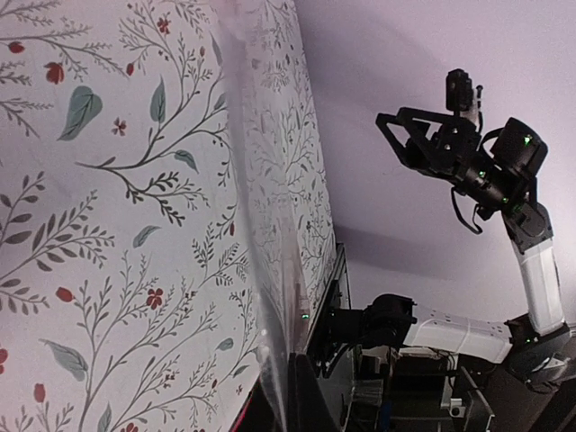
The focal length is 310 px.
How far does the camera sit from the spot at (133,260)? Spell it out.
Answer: Sixteen centimetres.
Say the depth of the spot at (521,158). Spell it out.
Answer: Thirty-one centimetres.
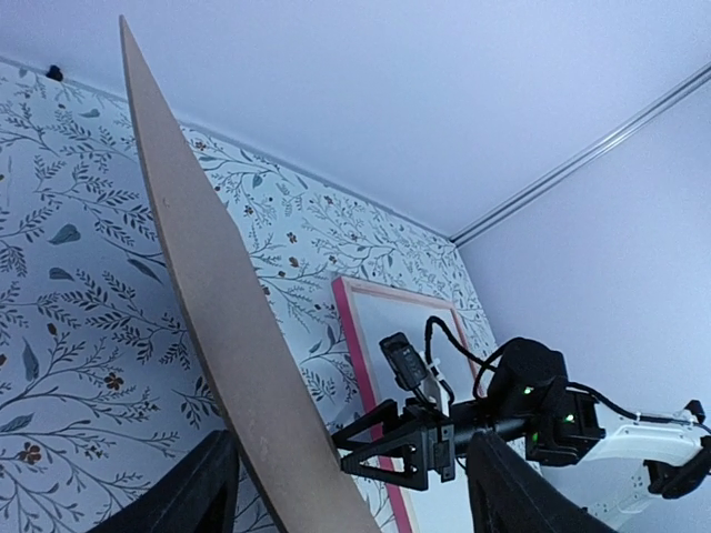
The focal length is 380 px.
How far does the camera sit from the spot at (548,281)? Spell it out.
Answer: Eighty-seven centimetres.
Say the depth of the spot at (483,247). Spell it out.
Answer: One hundred one centimetres.
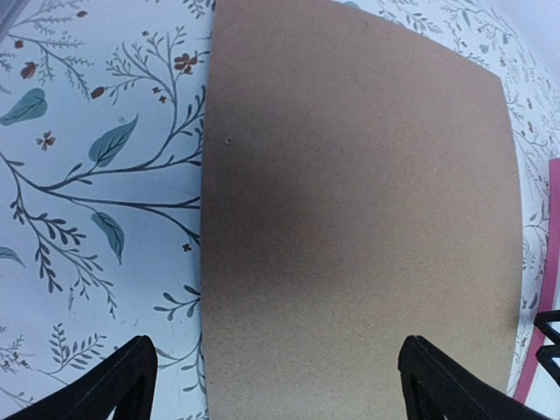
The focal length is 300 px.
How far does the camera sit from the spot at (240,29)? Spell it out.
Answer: Sixteen centimetres.
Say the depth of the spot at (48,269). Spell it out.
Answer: Twelve centimetres.
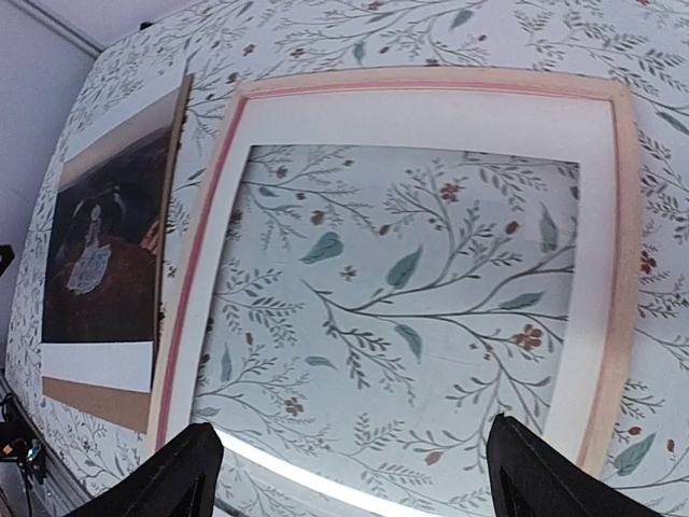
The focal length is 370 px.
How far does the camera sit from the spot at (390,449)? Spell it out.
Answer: Twenty-one centimetres.
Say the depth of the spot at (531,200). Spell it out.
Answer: Twenty-one centimetres.
